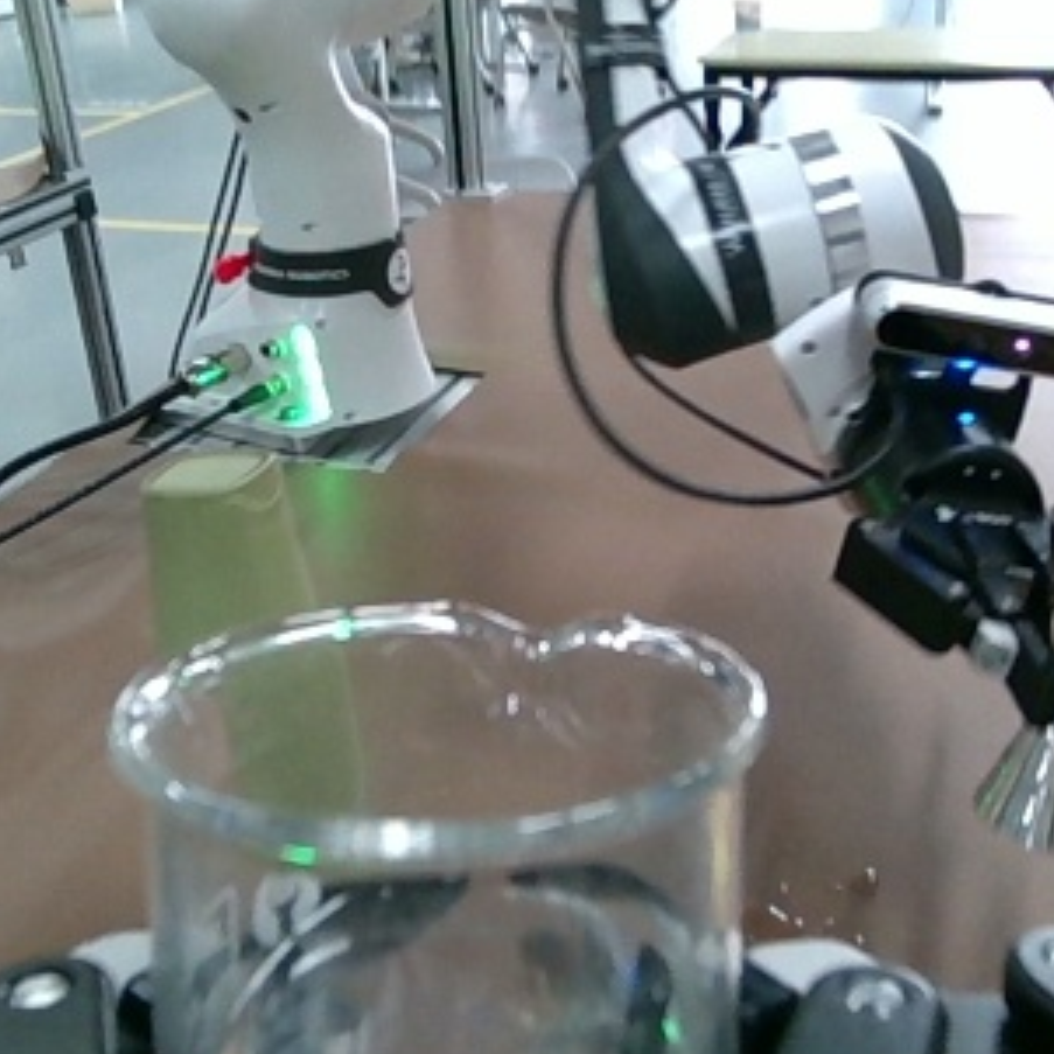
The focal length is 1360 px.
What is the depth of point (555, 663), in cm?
14.9
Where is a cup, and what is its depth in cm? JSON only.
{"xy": [449, 828], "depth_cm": 10.8}
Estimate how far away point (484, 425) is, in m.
1.082
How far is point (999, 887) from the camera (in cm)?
60.5
